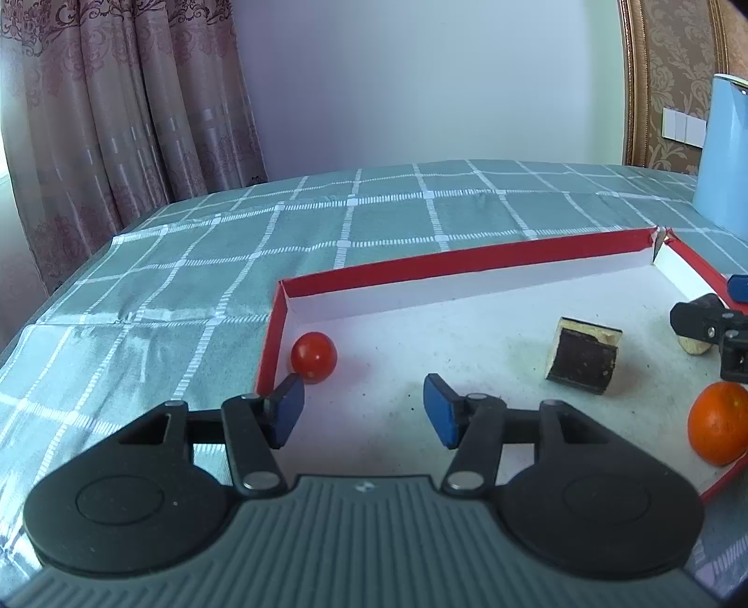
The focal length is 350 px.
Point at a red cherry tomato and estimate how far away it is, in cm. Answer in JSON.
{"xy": [312, 353], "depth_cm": 18.5}
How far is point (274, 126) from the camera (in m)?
1.143
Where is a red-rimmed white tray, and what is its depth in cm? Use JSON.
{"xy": [473, 317], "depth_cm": 22.0}
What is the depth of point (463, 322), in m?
0.217
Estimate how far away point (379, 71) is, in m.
0.938
